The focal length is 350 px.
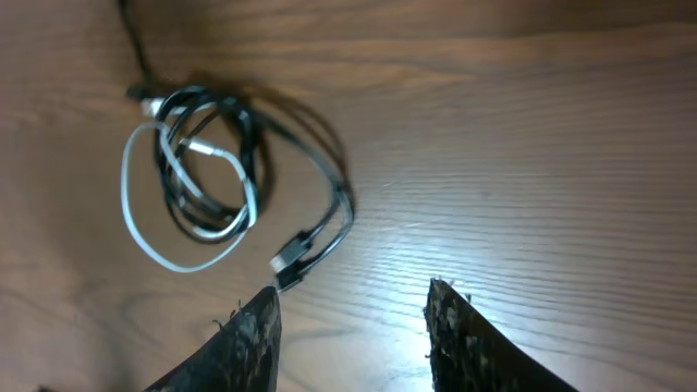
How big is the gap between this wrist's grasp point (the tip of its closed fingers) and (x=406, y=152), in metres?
0.157

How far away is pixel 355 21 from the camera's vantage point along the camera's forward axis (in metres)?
0.231

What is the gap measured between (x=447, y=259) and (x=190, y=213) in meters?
0.226

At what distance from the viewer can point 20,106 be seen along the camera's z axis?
0.412 m

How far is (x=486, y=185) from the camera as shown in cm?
21.6

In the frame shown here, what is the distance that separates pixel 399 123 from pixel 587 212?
12.1 cm

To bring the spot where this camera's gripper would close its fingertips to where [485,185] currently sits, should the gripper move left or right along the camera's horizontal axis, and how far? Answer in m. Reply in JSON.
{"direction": "right", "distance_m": 0.086}

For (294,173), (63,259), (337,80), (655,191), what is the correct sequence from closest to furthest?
(655,191) → (337,80) → (294,173) → (63,259)

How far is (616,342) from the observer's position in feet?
0.663

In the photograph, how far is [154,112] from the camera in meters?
0.319

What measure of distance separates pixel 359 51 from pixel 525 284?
0.182m

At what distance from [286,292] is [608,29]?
0.274 metres

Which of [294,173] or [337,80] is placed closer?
[337,80]

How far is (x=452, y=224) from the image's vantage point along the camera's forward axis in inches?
9.02

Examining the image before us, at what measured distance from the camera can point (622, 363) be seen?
203mm

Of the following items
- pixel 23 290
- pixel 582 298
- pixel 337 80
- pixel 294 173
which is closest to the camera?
pixel 582 298

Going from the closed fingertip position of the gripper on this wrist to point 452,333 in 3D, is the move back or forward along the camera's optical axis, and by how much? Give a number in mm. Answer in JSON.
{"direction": "back", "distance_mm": 21}

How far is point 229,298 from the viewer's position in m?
0.327

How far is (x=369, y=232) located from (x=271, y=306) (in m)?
0.166

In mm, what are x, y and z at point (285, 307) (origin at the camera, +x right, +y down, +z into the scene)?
(-50, 96, 300)

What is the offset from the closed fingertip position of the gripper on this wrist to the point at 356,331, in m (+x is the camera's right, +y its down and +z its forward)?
(0.009, 0.072, 0.180)

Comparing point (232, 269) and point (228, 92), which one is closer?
point (228, 92)

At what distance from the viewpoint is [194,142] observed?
0.999ft

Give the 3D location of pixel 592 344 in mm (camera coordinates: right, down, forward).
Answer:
(147, 89, 207)

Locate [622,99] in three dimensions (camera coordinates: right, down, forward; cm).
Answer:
(14.3, -4.9, 18.1)

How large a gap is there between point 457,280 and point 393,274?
4.4cm

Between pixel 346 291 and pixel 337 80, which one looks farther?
pixel 346 291
